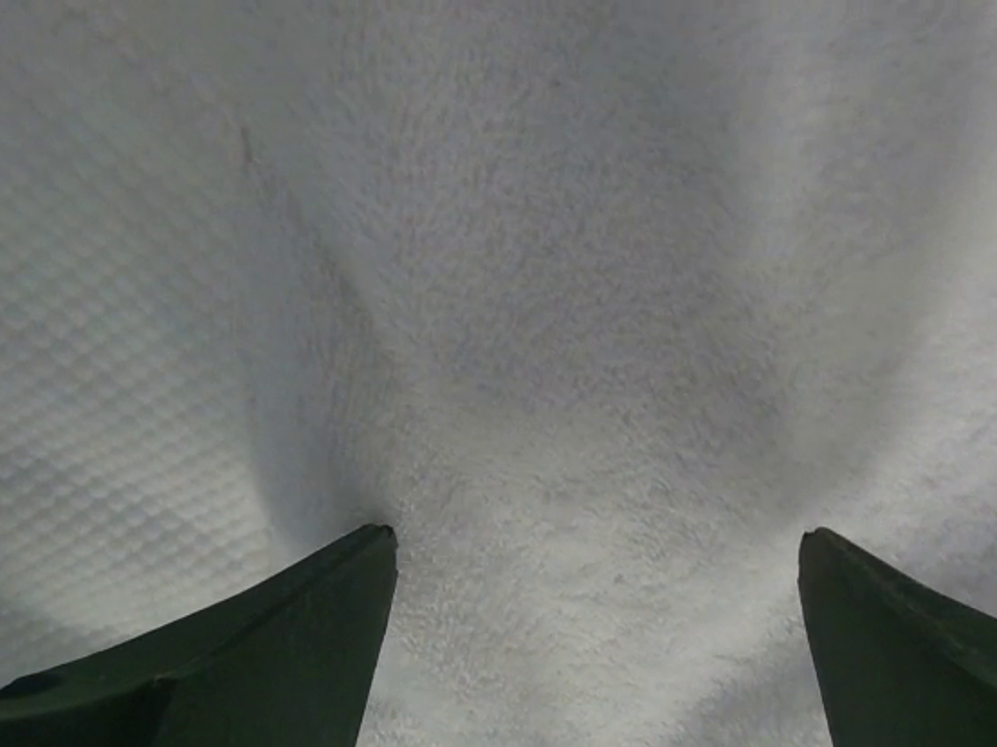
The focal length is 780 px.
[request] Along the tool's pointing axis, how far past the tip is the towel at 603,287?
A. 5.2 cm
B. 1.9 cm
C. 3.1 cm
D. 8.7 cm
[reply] C
